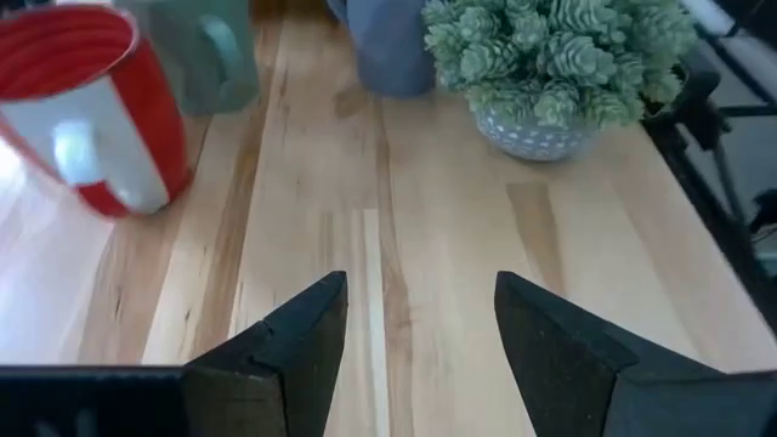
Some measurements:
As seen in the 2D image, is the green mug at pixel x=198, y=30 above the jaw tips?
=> Yes.
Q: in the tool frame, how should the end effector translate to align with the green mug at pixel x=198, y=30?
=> Adjust 13.9 centimetres to the left and 8.6 centimetres up.
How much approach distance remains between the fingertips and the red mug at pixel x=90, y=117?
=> Roughly 9.6 centimetres ahead of the tips.
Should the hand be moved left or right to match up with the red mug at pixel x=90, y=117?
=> Left.
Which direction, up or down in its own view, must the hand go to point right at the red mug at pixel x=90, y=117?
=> Up, in the camera frame.
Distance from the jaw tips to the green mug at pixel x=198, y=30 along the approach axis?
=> 18.9 centimetres forward.
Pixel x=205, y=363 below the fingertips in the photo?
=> Yes.
